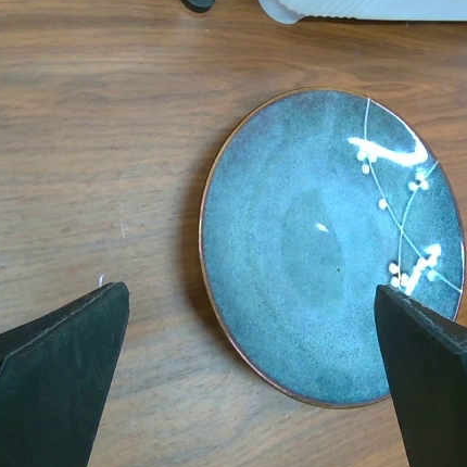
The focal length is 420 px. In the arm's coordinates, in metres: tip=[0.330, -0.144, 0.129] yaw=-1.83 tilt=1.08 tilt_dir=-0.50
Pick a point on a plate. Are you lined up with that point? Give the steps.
Plate: at (328, 203)
Going straight down, the gripper lands at: (178, 297)
Error right in the picture ≈ 0.100 m
Error up in the picture ≈ 0.065 m
Picture right, in the arm's axes = (cos(yaw), sin(yaw)) = (cos(-1.83), sin(-1.83)) = (-0.256, -0.967)
Picture up, in the arm's axes = (-sin(yaw), cos(yaw)) = (0.967, -0.256)
Move = error right × picture right + error up × picture up = 0.100 × (-0.256, -0.967) + 0.065 × (0.967, -0.256) = (0.037, -0.113) m
Goal = tip + move = (0.330, -0.144) + (0.037, -0.113) = (0.367, -0.257) m
Length of the move = √(0.037² + (-0.113)²) = 0.119 m
Lined up (within 0.02 m)? 0.119 ≥ 0.02, so no
